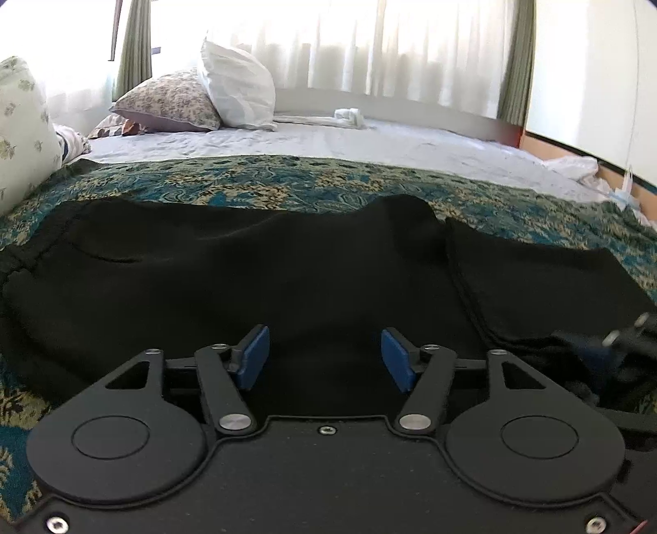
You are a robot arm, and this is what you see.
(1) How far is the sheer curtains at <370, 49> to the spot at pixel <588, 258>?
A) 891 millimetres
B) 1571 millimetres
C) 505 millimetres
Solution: B) 1571 millimetres
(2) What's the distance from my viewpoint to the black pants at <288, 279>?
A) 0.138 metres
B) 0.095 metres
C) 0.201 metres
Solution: C) 0.201 metres
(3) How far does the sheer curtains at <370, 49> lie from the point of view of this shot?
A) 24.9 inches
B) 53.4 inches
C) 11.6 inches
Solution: B) 53.4 inches
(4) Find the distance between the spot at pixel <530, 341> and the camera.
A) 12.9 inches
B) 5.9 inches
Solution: B) 5.9 inches
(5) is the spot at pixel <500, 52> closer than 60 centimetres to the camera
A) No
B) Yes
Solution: A) No
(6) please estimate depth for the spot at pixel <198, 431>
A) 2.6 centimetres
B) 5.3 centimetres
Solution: B) 5.3 centimetres
